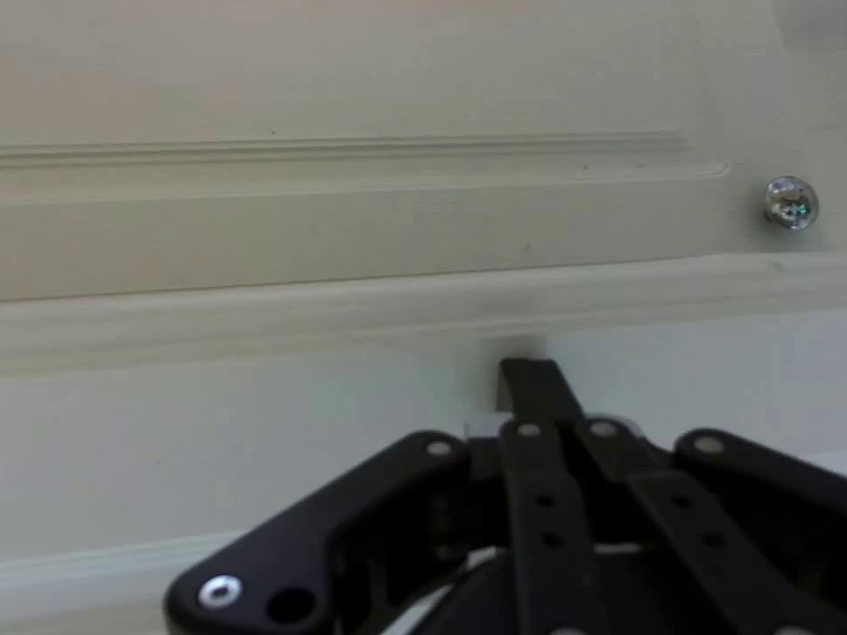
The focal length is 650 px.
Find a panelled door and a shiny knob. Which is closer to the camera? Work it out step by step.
Panelled door: pixel (288, 234), depth: about 31.3 cm
Shiny knob: pixel (790, 202), depth: about 35.6 cm
Comparison: 31.3 < 35.6
Answer: panelled door
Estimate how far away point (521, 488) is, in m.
0.101
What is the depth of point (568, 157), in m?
0.351
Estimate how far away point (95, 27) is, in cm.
31.8
